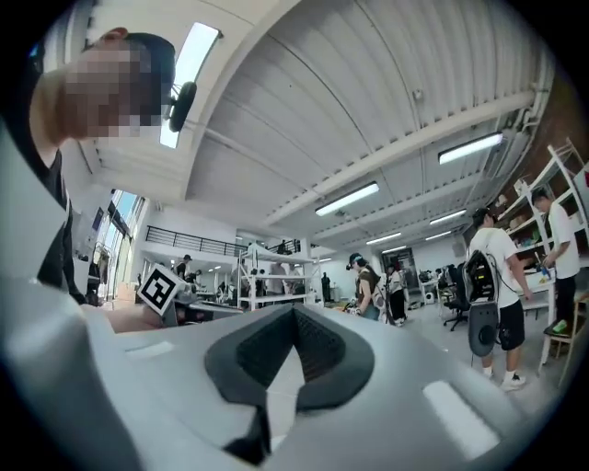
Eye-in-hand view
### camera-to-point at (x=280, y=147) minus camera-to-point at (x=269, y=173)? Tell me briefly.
Roughly -1.4 feet.

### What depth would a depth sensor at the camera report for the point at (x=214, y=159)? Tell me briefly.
Approximately 5.4 feet.

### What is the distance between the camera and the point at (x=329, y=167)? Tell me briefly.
6.4 feet or so.

